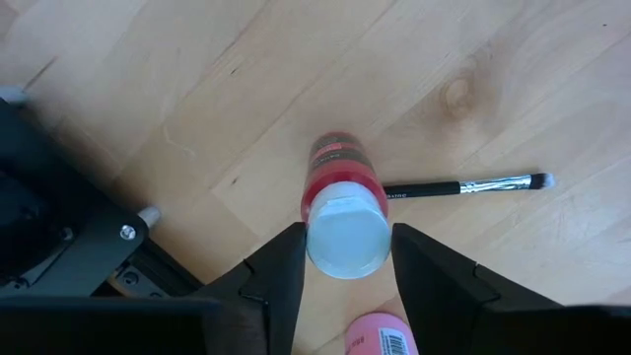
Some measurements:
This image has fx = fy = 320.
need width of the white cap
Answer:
Approx. 2.4 centimetres
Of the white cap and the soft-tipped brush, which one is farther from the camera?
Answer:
The soft-tipped brush
